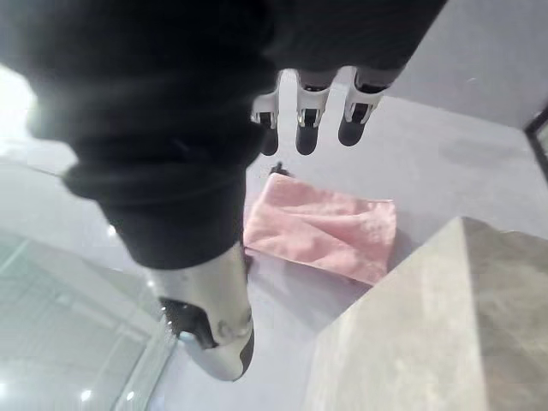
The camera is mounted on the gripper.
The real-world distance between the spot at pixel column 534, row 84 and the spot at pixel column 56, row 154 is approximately 1.789 m.
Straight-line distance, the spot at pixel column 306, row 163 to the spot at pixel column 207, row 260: 0.881 m.
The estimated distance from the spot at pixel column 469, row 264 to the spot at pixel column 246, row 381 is 0.528 m.
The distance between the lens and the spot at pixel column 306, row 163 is 0.909 m.
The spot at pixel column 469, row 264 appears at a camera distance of 0.161 m.
